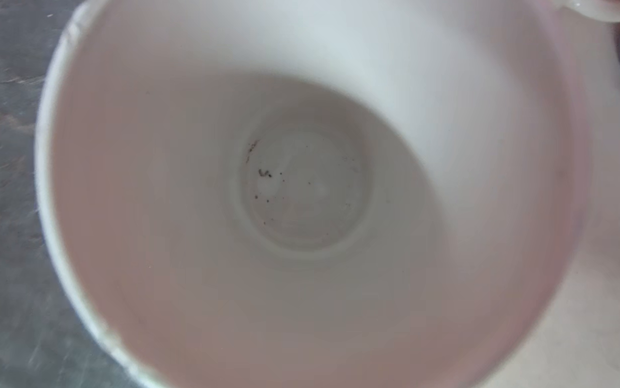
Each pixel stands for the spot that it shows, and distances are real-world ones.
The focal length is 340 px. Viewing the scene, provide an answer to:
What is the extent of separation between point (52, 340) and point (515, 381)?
0.284 m

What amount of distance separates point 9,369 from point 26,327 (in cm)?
2.4

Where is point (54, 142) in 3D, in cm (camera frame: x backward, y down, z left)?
(-4.9, -0.7, 3.9)

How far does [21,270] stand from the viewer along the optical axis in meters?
0.228

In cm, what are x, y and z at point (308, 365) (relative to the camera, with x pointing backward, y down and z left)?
(-6.5, 2.8, 0.0)

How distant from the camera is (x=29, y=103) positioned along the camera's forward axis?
238 mm

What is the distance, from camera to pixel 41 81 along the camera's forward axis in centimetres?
23.9

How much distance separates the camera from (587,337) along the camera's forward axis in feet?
0.707

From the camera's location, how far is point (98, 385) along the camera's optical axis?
0.222m

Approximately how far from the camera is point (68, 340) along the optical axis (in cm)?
22.4

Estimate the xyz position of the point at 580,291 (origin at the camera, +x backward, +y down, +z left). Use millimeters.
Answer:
(-217, 51, -158)

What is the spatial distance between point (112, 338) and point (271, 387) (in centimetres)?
2.4

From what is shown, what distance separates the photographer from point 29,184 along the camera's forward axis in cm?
23.3

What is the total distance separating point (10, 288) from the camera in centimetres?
22.7

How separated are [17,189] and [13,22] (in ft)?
0.425

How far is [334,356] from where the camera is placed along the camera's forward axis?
67 millimetres

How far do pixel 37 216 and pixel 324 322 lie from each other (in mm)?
246

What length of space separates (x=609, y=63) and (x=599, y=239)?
0.110 meters
